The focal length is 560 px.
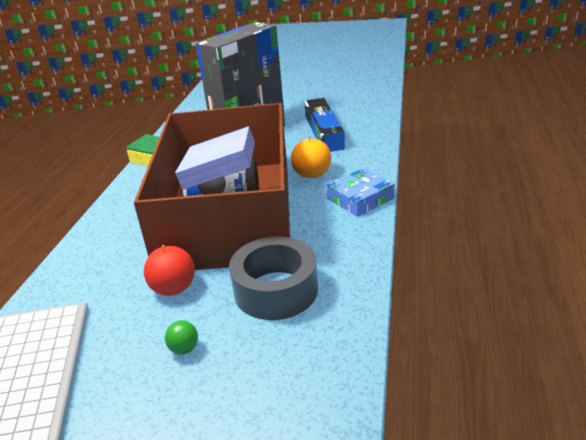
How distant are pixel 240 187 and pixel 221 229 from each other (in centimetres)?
13.0

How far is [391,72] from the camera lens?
1399 millimetres

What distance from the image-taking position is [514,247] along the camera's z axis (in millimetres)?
2285

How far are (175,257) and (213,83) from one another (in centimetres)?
43.5

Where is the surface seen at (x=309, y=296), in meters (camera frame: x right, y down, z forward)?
(0.020, 0.096, 0.706)

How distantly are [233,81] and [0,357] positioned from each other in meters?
0.615

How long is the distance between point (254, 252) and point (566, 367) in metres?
1.422

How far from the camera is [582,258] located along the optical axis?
219.6cm

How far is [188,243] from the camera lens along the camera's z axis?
2.522ft

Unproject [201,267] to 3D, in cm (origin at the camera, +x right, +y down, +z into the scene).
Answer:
(-13.0, 6.8, 79.3)

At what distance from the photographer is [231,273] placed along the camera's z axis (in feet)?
2.314

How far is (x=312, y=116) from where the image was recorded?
3.678 ft

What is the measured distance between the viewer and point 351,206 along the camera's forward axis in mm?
876

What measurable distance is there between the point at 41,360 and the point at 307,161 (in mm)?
514

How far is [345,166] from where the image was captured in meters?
1.017

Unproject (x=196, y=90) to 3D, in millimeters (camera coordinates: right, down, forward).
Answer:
(-245, -330, 1413)

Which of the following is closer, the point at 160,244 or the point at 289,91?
the point at 160,244

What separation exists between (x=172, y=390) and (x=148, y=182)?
0.312m

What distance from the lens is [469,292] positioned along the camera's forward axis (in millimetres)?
2082
